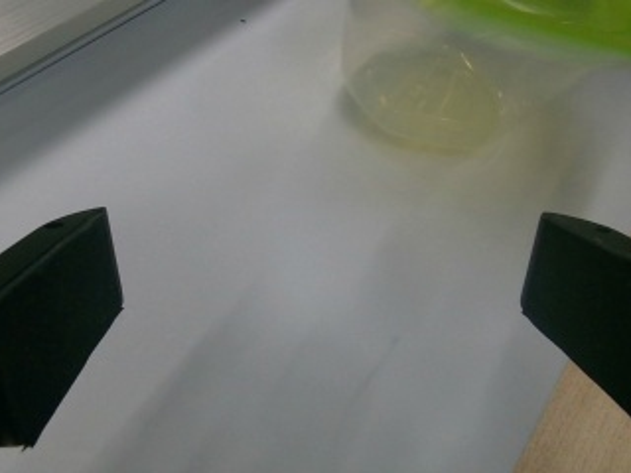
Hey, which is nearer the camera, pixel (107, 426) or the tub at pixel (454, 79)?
Closer: pixel (107, 426)
